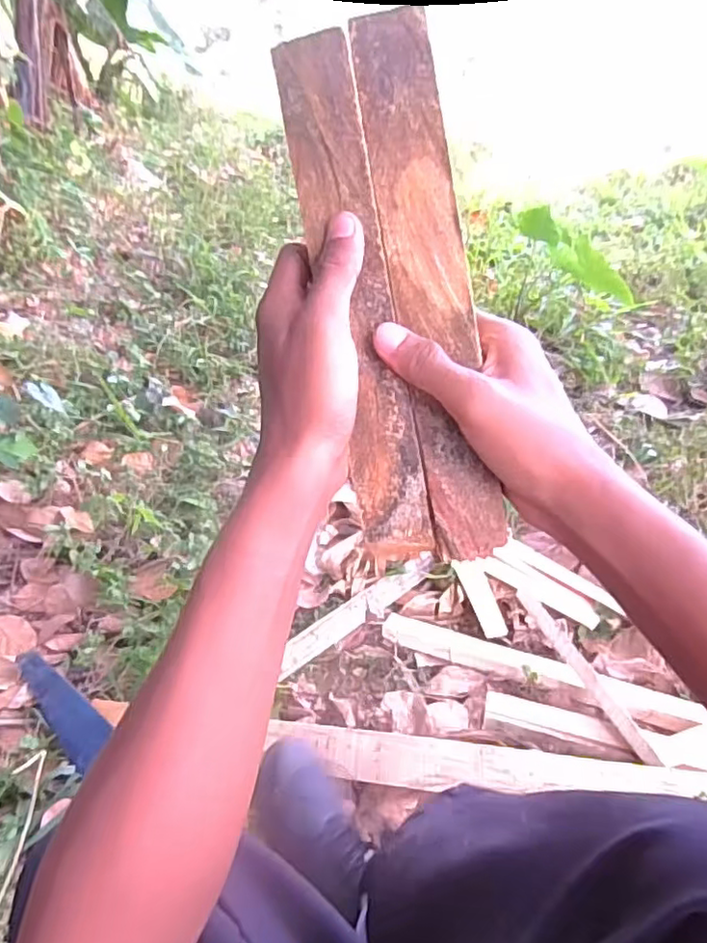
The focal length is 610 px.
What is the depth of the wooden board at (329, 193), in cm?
31.0
